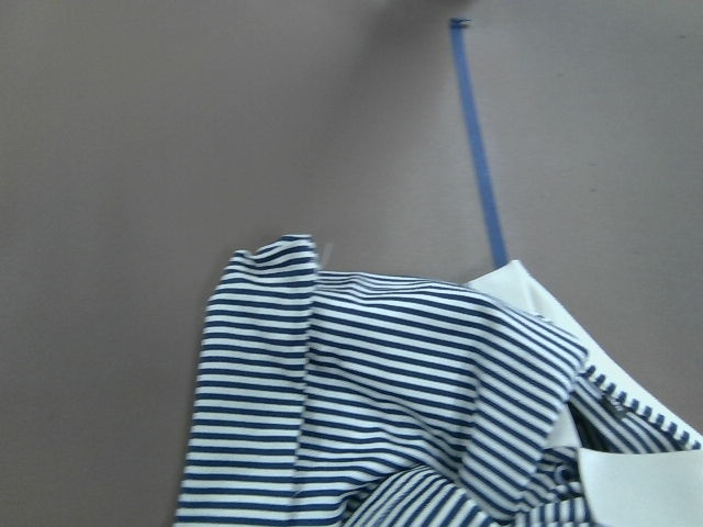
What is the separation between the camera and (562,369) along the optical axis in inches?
10.06

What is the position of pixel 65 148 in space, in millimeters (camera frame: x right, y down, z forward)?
(-195, -80, 347)

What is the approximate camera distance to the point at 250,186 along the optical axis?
339 mm

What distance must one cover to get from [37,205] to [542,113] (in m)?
0.351

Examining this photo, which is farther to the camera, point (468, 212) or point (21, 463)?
point (468, 212)

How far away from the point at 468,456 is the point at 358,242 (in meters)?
0.142

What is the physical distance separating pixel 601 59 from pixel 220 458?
1.278 ft

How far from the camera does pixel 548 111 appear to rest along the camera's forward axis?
0.372 m

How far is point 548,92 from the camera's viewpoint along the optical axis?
379 millimetres

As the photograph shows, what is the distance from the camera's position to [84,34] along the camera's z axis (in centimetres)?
38.7

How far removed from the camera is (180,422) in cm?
27.9

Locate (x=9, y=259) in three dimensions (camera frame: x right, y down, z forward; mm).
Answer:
(-211, -4, 314)

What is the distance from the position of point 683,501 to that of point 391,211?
0.221 metres

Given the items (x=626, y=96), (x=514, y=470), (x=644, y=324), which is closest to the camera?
(x=514, y=470)

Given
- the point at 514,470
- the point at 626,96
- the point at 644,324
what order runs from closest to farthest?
1. the point at 514,470
2. the point at 644,324
3. the point at 626,96

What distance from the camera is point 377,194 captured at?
339 mm

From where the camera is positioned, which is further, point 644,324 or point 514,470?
point 644,324

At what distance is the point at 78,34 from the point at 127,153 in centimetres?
12.1

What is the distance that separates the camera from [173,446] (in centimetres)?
27.4

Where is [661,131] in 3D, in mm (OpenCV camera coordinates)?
(225, -98, 370)

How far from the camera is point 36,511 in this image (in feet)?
0.847

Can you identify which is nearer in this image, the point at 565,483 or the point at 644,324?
the point at 565,483

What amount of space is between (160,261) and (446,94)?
9.11 inches
